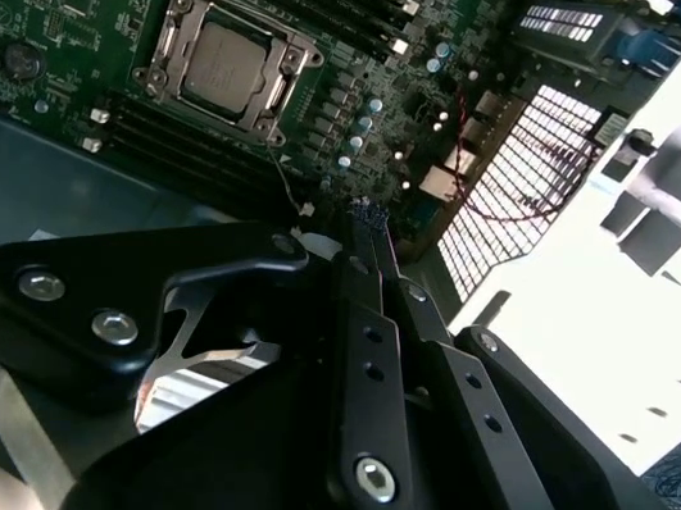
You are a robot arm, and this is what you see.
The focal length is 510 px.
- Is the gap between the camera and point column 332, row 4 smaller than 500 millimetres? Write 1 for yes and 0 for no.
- 1
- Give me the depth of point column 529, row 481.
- 7.4 centimetres.
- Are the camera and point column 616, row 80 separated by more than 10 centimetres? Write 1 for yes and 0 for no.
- 1
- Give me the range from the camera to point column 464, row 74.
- 31.5 centimetres.
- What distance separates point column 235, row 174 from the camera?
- 34.1 centimetres.
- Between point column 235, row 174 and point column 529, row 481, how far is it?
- 29.7 centimetres.
